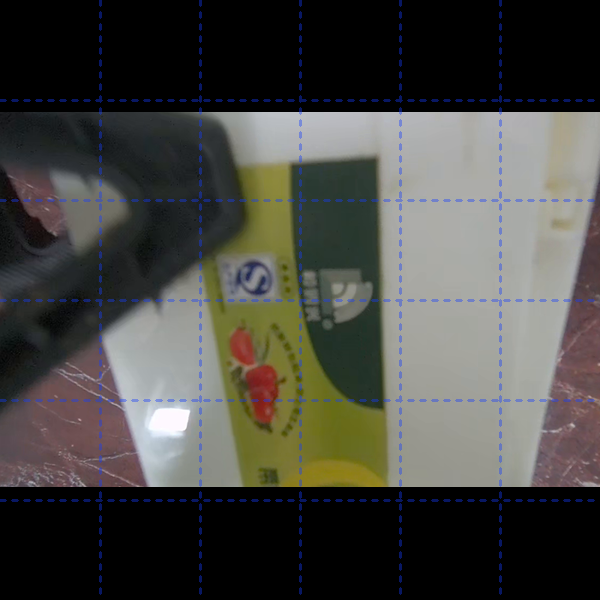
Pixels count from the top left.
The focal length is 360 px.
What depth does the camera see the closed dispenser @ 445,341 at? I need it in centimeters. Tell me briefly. Depth: 5.7 centimetres.
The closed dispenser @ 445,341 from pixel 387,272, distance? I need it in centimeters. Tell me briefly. ~1.5 centimetres
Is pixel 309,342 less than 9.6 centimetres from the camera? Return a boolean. true
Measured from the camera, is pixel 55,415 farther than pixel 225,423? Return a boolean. true
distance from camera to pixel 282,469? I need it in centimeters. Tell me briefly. Roughly 7.2 centimetres from the viewpoint.
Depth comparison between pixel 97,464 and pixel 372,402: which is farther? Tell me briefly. That's pixel 97,464.
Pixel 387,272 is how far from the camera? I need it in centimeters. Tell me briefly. Estimated at 5.5 centimetres.
